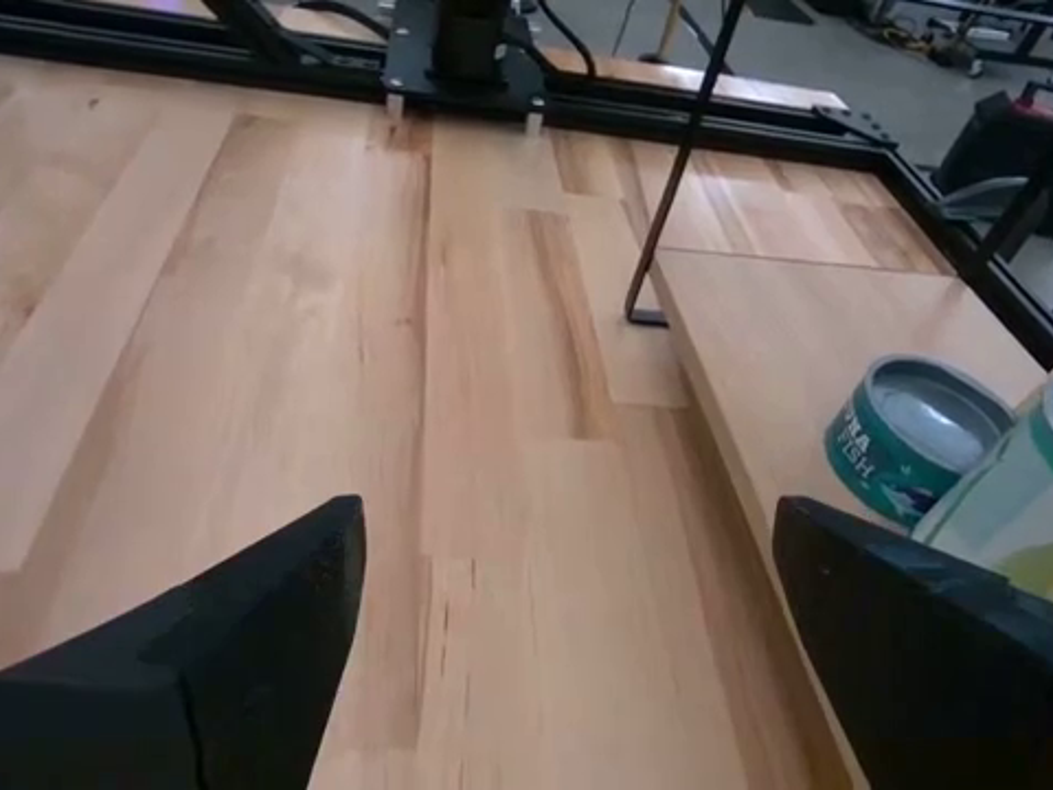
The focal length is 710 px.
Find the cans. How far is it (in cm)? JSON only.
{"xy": [915, 439], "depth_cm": 25.9}
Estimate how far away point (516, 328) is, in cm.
38.4
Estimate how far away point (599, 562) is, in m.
0.288
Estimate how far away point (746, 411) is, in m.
0.300
